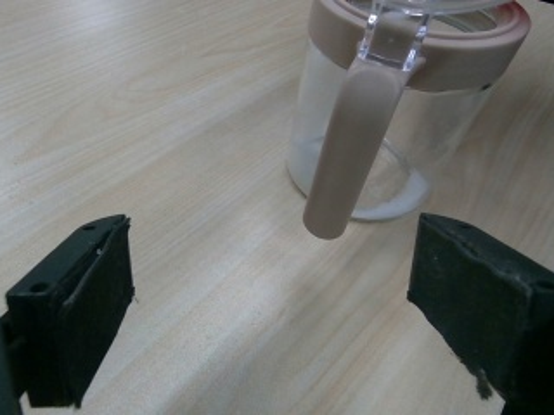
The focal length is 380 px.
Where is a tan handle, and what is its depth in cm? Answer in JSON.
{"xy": [373, 85], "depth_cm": 11.0}
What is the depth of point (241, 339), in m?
0.146
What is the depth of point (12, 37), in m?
0.295
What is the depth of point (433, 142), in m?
0.156
